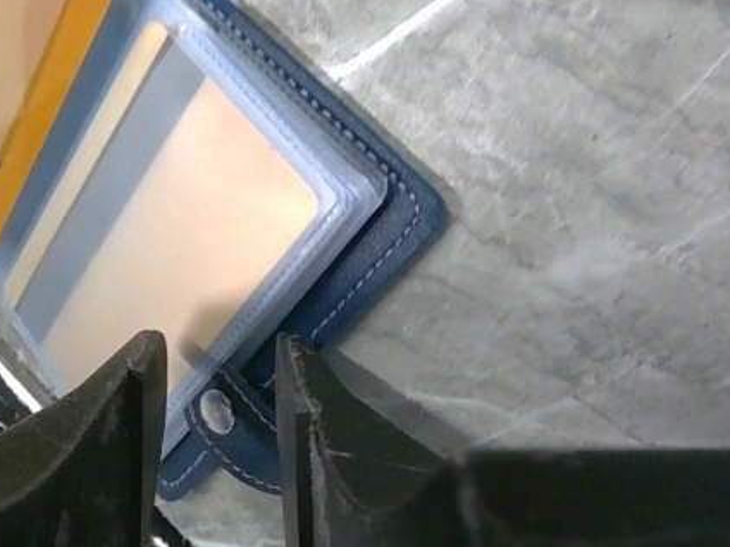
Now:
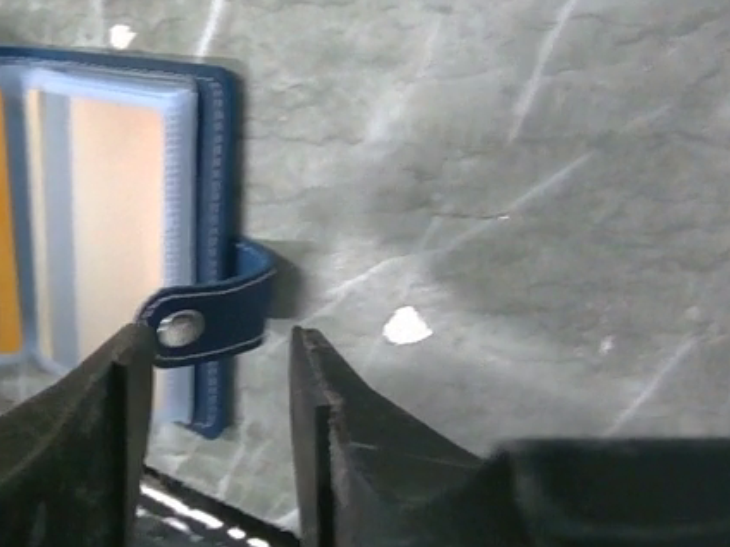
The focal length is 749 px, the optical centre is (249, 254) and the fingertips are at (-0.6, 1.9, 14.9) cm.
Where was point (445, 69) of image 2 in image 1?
[702, 266]
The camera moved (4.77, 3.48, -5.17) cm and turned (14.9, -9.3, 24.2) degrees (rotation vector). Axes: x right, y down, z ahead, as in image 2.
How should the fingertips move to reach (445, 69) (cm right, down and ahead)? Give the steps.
In image 1: (702, 266)
Lens distortion: small
With the camera's turn undone = (702, 266) rotated by (-14.9, 9.3, -24.2) degrees = (889, 231)
Parallax in x = 889 - 445 = 444 px
Pixels from centre = 889 - 249 = 640 px
Depth = (focal length × move right - pixels from centre × move ahead) / parallax = (749 × 4.77 - 640 × (-5.17)) / 444 = (3572.73 - (-3308.8)) / 444 = 6881.53 / 444 = 15.5 cm
Right of the camera = (x - centre x) × depth / focal length = (445 - 249) × 15.5 / 749 = 4.1 cm
Down from the camera = (y - centre y) × depth / focal length = (69 - 254) × 15.5 / 749 = -3.8 cm
From the fingertips = (right, down, depth) - fingertips = (4.1, -3.8, 15.5) - (-0.6, 1.9, 14.9) = (4.7, -5.7, 0.6) cm
Between the fingers? no
